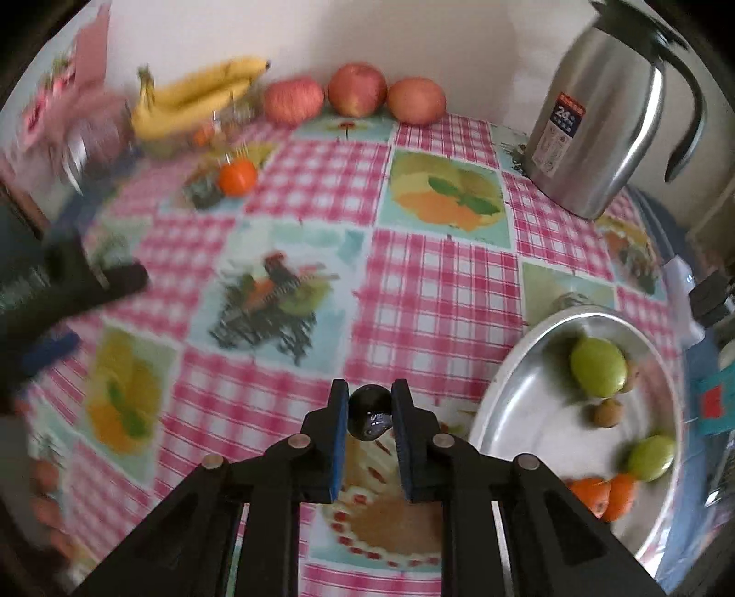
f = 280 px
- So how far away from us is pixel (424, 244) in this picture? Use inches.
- 8.2 inches.
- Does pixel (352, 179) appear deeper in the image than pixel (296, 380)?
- Yes.
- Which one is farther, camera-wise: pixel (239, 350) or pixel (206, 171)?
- My answer is pixel (206, 171).
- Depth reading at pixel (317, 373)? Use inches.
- It's 6.7 inches away.
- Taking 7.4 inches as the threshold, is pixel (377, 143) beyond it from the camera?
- Yes.
